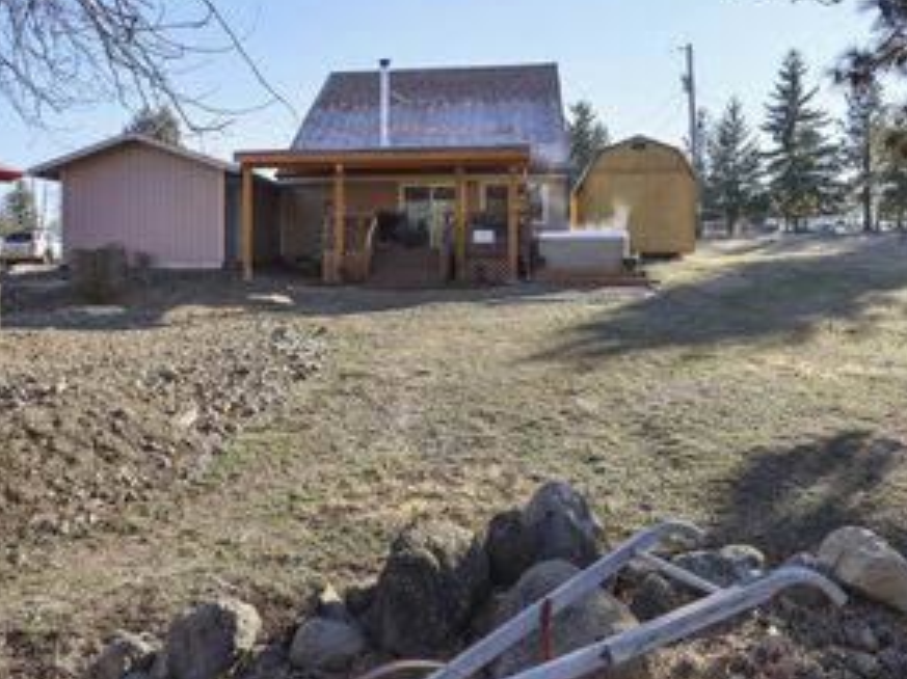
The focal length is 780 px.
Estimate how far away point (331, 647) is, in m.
2.61
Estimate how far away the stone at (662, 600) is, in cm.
265.2
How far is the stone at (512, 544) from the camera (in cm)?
294.9
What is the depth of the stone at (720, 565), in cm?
285.4
